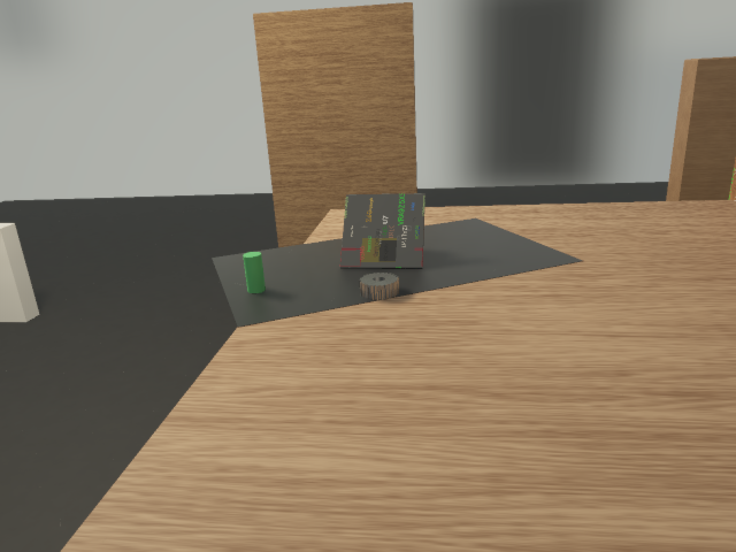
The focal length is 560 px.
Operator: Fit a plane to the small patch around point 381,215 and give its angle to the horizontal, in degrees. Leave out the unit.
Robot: 51
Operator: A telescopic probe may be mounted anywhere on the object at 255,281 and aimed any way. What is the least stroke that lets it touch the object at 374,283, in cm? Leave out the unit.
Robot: 13.7
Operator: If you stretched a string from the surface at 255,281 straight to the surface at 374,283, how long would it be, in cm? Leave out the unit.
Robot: 16.7
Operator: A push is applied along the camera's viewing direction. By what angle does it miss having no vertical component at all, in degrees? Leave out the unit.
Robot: 20
